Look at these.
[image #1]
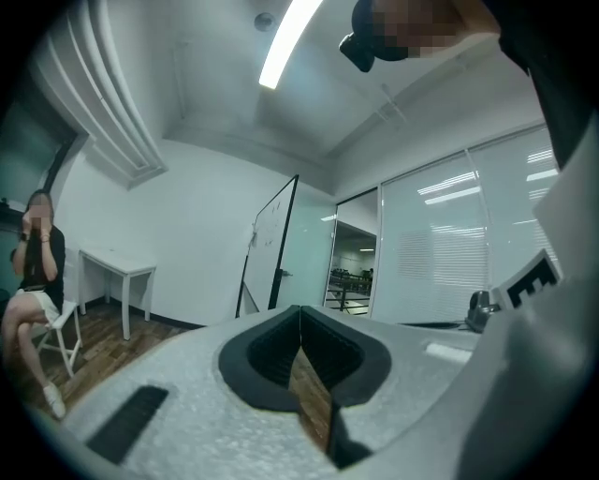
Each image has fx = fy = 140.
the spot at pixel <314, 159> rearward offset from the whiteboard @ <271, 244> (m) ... 1.7
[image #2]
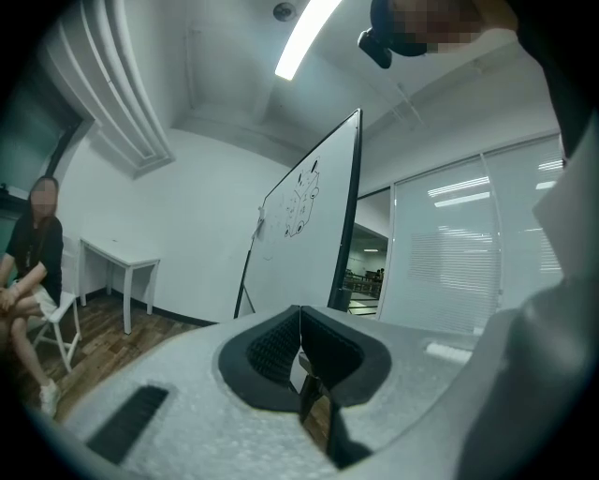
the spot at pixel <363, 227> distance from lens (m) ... 2.7
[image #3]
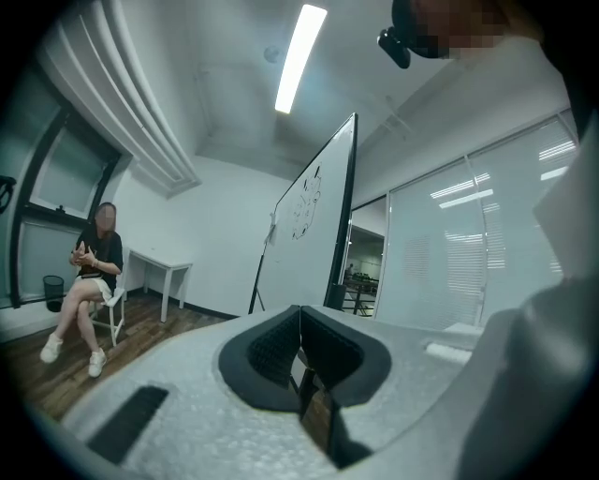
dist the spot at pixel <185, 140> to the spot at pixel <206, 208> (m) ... 1.2
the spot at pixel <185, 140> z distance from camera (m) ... 1.6
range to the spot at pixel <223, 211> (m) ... 2.1
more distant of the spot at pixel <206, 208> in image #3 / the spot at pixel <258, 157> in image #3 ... spot at pixel <258, 157> in image #3
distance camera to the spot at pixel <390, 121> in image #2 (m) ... 1.7
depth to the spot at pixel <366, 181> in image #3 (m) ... 2.4
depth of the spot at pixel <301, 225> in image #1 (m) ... 2.2
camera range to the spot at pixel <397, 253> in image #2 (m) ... 1.4
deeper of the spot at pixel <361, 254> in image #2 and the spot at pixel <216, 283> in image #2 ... spot at pixel <361, 254> in image #2
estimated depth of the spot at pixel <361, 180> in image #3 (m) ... 2.6
